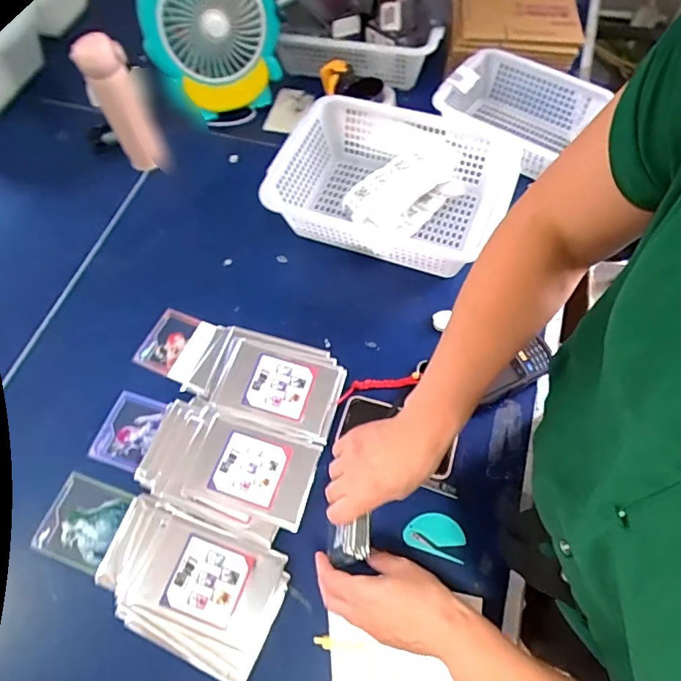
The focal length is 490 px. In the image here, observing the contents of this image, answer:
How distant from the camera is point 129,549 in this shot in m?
0.604

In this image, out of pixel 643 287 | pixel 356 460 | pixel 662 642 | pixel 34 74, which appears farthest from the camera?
pixel 34 74

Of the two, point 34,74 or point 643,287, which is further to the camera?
point 34,74

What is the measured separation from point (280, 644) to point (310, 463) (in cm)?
20.5

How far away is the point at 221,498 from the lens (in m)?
0.610

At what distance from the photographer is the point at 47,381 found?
82.2cm

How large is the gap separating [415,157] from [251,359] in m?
0.426

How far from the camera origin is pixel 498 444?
64.3 cm

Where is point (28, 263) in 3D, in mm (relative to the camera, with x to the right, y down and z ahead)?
(-661, -162, 1037)

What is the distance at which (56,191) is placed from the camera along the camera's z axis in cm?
100.2

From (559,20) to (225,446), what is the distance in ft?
3.377

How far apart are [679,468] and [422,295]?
1.824 ft

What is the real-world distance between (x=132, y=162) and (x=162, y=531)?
26.21 inches

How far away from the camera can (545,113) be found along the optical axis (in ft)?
3.053

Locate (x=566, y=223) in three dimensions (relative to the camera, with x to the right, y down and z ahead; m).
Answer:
(0.169, -0.087, 0.367)

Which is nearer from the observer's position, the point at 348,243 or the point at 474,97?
the point at 348,243

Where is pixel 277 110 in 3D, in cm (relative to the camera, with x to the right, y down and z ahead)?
(-12.7, -46.3, 98.6)

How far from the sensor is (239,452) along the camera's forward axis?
637 mm

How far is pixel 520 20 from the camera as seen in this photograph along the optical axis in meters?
0.949

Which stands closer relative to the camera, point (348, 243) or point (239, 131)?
point (348, 243)

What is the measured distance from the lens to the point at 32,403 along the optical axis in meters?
0.808

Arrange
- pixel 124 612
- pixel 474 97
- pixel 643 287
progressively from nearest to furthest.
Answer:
pixel 643 287, pixel 124 612, pixel 474 97

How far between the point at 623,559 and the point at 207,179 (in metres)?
0.886
